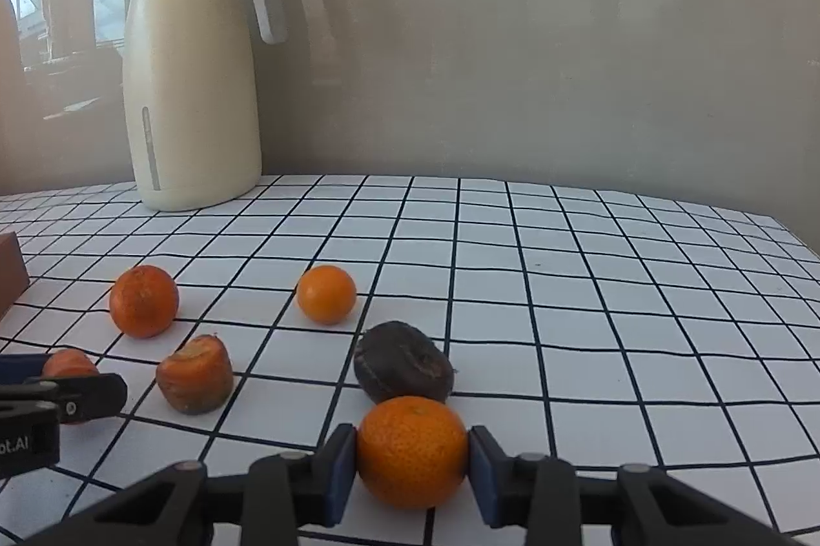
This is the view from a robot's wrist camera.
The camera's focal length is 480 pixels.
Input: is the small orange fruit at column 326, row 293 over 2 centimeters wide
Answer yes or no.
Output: Yes.
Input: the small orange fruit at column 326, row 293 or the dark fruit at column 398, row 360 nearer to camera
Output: The dark fruit.
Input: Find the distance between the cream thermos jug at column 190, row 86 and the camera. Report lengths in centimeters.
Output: About 34.3 centimeters.
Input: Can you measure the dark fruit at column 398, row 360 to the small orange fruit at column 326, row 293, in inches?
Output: About 2.9 inches.
